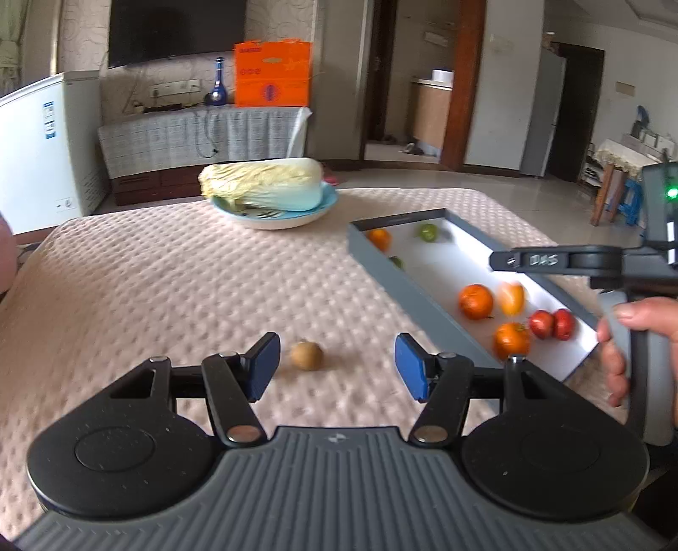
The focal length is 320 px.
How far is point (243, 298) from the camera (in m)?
0.323
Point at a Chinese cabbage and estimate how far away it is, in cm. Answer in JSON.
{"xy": [263, 185], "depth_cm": 45.1}
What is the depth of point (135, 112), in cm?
158.4
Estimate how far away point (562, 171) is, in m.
3.204
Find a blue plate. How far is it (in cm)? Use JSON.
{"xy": [314, 212], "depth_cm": 44.6}
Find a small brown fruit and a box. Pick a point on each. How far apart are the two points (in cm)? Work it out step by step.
Small brown fruit: pixel (306, 355), depth ~ 24.6 cm
Box: pixel (398, 280), depth ~ 31.9 cm
Gap in the image plane ~ 10.4 cm
Depth gap = 31.9 - 24.6 = 7.3 cm
Total distance = sqrt(gap in the image plane**2 + depth gap**2) = sqrt(10.4**2 + 7.3**2) = 12.7 cm
